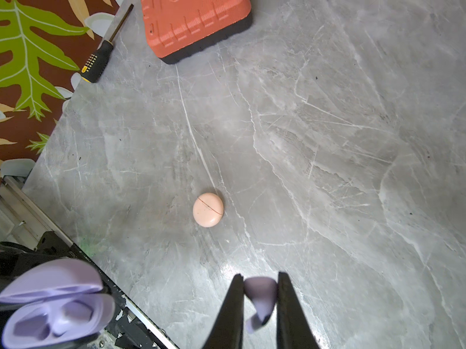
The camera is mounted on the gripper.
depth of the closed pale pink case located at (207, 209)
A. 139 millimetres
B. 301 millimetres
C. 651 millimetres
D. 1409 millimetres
B
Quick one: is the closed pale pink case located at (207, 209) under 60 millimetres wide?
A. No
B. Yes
B
